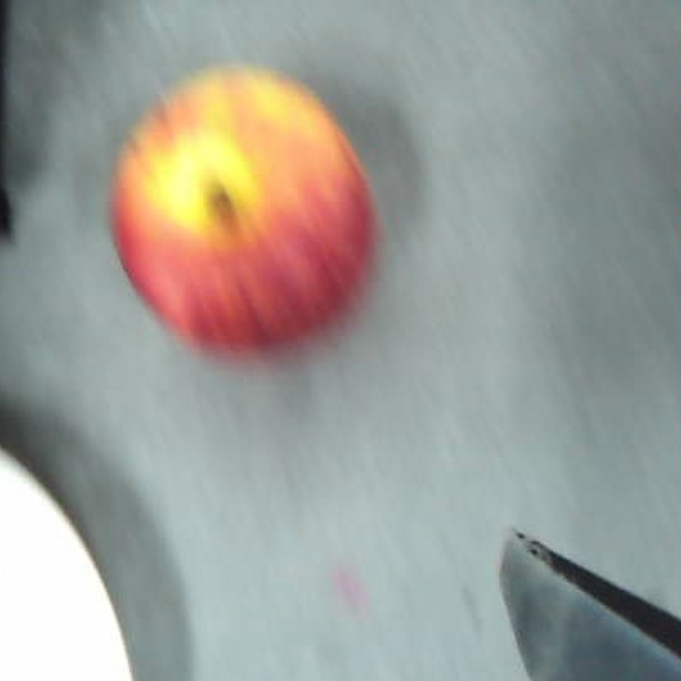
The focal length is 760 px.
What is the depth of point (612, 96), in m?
0.242
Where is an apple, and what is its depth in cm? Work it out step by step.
Location: (244, 207)
Edge pixels: (158, 109), (330, 321)
Size in the image = sqrt((330 - 158)**2 + (321 - 109)**2) = 273 px
Actual size ~ 7.6 cm
Depth = focal length * actual size / size in the image = 760 * 7.6 / 273 = 21.2 cm
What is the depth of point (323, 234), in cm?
19.1
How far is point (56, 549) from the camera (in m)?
0.243
